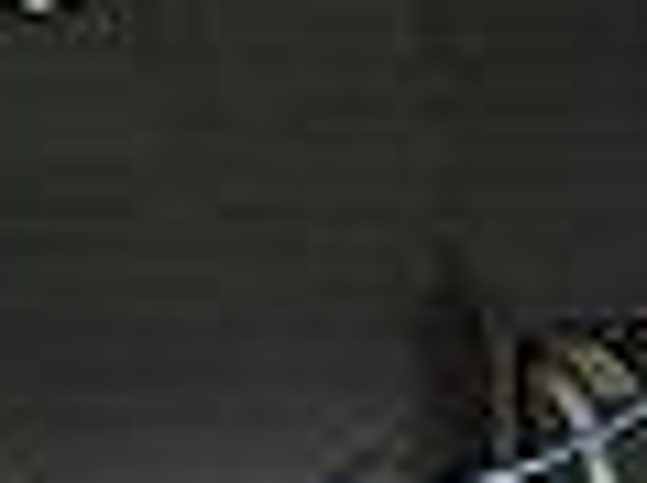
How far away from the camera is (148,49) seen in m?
0.445

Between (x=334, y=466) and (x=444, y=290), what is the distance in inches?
3.54

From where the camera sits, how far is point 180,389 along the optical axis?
40.8 cm

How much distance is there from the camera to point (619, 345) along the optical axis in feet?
1.241

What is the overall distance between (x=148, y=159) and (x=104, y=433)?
11.6 cm

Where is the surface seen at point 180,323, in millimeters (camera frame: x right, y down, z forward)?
(-57, 34, 417)

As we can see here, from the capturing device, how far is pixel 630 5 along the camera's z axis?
56.2cm

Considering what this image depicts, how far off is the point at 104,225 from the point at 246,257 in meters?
0.059

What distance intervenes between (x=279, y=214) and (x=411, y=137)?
7.2cm

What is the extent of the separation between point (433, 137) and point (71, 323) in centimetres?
17.7

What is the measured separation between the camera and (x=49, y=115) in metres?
0.430

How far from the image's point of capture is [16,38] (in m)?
0.433

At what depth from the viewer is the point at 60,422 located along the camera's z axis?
1.309 ft

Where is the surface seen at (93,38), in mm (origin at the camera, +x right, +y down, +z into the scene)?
(-96, -85, 441)

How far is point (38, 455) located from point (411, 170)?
7.73 inches

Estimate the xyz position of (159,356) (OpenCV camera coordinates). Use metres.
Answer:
(-0.065, 0.047, 0.412)

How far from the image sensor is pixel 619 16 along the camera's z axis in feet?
1.827

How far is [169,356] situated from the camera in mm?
412
